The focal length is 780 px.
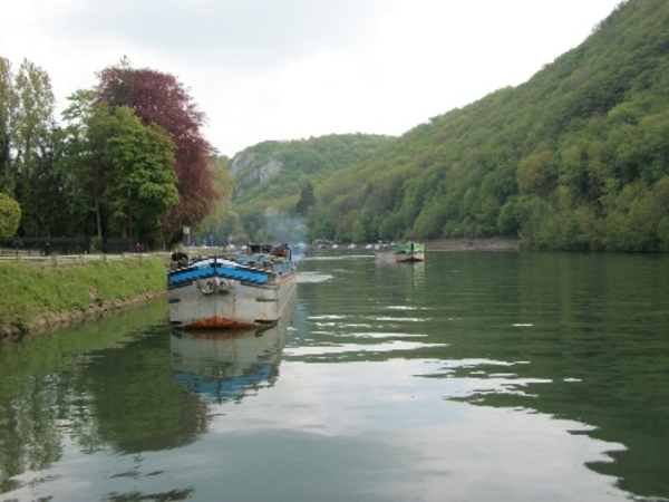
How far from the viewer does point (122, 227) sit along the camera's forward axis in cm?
5441

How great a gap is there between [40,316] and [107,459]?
51.4 ft

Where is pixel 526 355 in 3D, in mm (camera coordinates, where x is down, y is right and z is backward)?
(2462, 4542, -18406)

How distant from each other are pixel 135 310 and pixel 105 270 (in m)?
3.27

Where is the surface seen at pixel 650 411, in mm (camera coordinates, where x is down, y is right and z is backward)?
(2572, 5082, -12531)

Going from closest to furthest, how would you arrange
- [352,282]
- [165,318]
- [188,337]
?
[188,337]
[165,318]
[352,282]

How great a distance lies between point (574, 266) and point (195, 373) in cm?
5040

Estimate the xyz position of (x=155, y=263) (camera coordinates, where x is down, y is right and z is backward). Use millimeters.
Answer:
(720, -10052, -43781)

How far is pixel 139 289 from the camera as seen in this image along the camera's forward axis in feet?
121

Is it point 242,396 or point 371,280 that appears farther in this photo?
point 371,280

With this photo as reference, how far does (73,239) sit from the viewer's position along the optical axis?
176 ft

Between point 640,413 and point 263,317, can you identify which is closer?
point 640,413

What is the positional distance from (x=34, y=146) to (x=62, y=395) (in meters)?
51.0

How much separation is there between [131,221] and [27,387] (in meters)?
36.7

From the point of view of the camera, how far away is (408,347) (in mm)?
20203

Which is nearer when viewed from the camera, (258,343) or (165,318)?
(258,343)

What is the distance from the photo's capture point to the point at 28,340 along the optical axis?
2219 cm

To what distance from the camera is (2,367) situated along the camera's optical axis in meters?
17.9

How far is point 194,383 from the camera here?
16.0 m

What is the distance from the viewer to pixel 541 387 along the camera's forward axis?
14.6 m

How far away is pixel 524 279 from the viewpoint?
4681cm

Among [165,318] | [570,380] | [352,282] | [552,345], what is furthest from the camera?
[352,282]

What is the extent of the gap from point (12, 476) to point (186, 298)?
1583 cm
